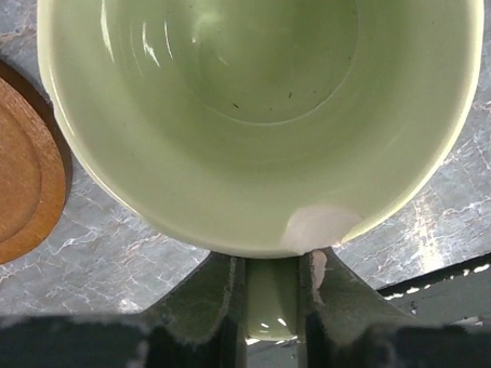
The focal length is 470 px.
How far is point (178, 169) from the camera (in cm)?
11.4
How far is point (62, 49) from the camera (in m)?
0.092
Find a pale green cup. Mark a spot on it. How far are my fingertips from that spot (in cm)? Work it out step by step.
Where the fingertips would meet: pixel (275, 227), depth ≈ 14.9 cm
Pale green cup: pixel (259, 33), depth ≈ 14.8 cm
Ahead = object depth − fingertip depth = 14.8 − 14.9 = -0.1 cm
Right of the fingertips ≈ -0.5 cm
Down from the fingertips ≈ -6.2 cm
Straight-line distance = √(ahead² + right² + down²) = √((-0.1)² + (-0.5)² + (-6.2)²) = 6.2 cm
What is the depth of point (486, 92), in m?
0.213
